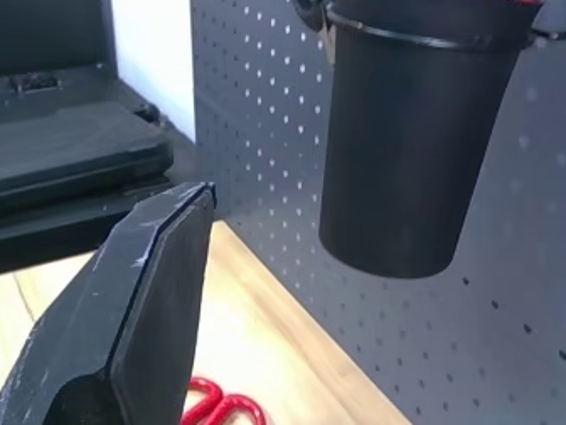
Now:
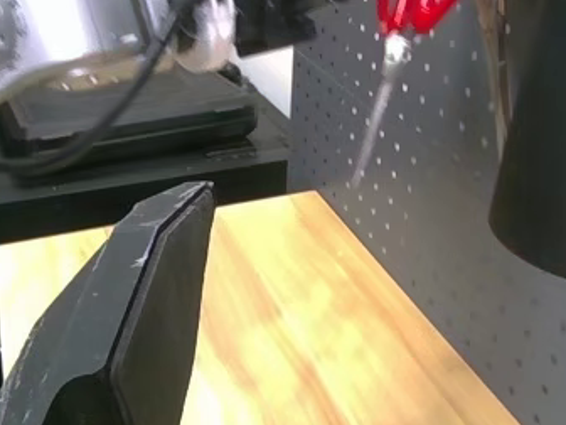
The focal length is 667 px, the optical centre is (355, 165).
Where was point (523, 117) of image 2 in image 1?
[333, 144]
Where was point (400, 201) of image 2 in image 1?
[292, 224]
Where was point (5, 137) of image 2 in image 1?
out of view
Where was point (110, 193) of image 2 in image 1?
[27, 239]
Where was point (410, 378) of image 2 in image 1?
[307, 386]
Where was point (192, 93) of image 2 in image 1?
[107, 135]
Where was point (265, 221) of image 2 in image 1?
hidden
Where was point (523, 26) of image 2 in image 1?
hidden
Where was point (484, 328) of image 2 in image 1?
[369, 333]
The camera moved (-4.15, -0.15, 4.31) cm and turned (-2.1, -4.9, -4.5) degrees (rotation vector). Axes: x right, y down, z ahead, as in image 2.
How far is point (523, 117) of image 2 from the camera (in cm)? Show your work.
Match in image 1: (333, 144)
Lens distortion: small
Corrected for the turn = (333, 144) rotated by (2.1, 4.9, 4.5) degrees = (393, 120)
Parallax in x = 393 − 523 = -130 px
Pixels from centre = 393 − 355 = 38 px
Depth = (focal length × move right − pixels from centre × move ahead) / parallax = (667 × (-4.15) − 38 × 4.31) / (-130) = (-2768.05 − 163.78) / (-130) = -2931.83 / (-130) = 22.6 cm
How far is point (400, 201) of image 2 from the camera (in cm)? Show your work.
Match in image 1: (292, 224)
Lens distortion: small
Corrected for the turn = (292, 224) rotated by (2.1, 4.9, 4.5) degrees = (346, 196)
Parallax in x = 346 − 400 = -54 px
Pixels from centre = 346 − 355 = -9 px
Depth = (focal length × move right − pixels from centre × move ahead) / parallax = (667 × (-4.15) − (-9) × 4.31) / (-54) = (-2768.05 − (-38.79)) / (-54) = -2729.26 / (-54) = 50.5 cm
